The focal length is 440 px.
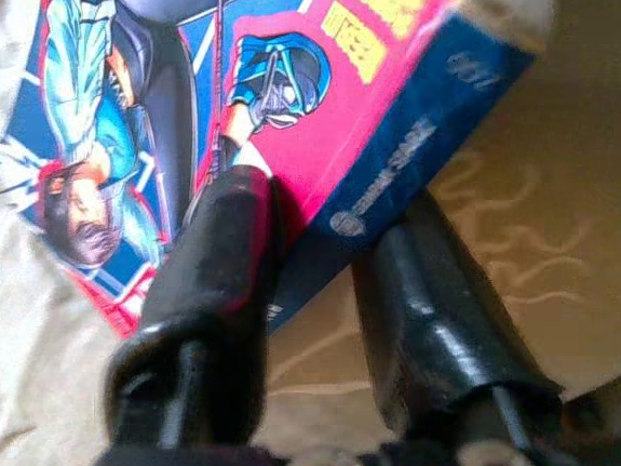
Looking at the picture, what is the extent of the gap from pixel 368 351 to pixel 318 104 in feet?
0.138

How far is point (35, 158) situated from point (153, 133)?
80 mm

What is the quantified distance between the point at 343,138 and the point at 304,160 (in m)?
0.011

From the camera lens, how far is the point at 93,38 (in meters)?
0.140

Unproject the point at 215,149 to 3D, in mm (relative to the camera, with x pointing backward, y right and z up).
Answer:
(-113, -25, 22)

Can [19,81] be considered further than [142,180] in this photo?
Yes

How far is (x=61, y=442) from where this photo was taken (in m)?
0.248

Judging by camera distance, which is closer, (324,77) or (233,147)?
(324,77)

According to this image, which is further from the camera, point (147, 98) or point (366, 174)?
point (147, 98)

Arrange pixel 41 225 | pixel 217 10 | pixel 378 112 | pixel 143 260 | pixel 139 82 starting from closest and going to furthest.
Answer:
pixel 378 112 → pixel 217 10 → pixel 139 82 → pixel 143 260 → pixel 41 225

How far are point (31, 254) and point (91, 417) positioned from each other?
93 millimetres

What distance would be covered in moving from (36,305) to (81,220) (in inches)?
3.21

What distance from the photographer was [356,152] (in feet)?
0.206

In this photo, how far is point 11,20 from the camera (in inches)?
6.69

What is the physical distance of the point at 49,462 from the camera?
26.1cm

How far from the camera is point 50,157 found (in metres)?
0.175

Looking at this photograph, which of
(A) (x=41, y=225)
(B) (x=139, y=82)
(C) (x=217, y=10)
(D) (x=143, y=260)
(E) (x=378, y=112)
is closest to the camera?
(E) (x=378, y=112)

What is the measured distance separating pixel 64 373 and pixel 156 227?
0.138 m

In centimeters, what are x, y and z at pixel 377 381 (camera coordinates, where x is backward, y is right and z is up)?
(-6.7, 1.0, -2.3)

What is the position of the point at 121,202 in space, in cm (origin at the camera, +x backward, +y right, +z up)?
(-15.8, -7.1, 1.1)

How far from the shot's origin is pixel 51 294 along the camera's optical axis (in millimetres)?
214

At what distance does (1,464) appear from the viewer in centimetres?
29.1

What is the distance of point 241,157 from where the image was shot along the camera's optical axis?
0.099 meters
